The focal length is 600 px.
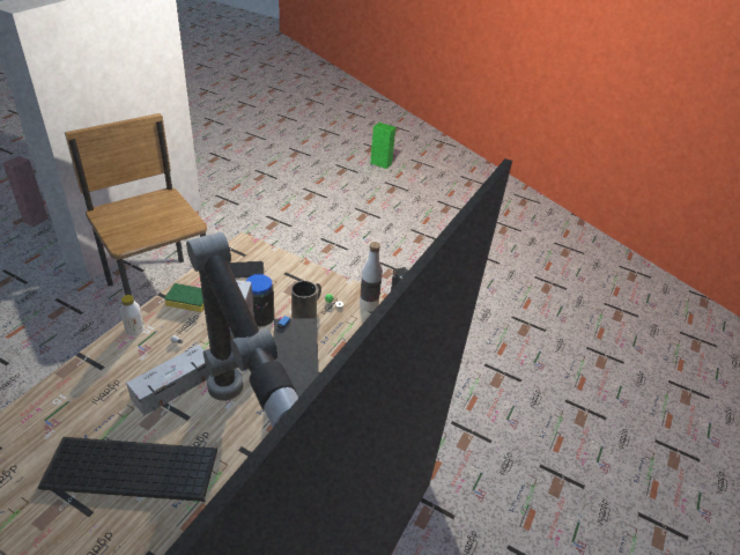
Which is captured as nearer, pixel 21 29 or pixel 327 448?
pixel 327 448

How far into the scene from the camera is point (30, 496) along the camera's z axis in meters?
1.291

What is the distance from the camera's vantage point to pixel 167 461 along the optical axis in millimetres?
1364

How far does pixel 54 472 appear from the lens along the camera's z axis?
51.97 inches

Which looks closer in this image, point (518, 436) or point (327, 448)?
point (327, 448)

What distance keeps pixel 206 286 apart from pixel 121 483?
0.470 metres

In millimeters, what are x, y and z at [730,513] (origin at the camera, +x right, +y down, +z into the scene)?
(1410, 926, 2350)

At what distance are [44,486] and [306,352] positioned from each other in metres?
0.656

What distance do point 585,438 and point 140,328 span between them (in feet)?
6.190

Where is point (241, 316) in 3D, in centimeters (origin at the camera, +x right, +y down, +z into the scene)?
(-26.3, 7.9, 122.2)

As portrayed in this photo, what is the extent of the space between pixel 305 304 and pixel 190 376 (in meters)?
0.375

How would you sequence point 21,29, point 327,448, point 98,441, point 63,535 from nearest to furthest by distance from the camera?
point 327,448, point 63,535, point 98,441, point 21,29

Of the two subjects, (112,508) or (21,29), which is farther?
(21,29)

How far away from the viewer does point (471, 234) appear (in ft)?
4.398

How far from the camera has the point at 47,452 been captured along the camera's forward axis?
4.509 feet

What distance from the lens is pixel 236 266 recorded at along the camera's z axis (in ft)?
6.304

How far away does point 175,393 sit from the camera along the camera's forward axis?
150.8cm

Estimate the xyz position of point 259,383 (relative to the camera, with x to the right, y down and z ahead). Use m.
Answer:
(-0.209, 0.200, 1.135)

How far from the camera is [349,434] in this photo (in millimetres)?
1076

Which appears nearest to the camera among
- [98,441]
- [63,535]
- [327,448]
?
[327,448]

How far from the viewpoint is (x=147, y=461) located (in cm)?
135.7

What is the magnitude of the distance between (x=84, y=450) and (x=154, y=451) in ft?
0.511

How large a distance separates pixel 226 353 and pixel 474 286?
670 millimetres
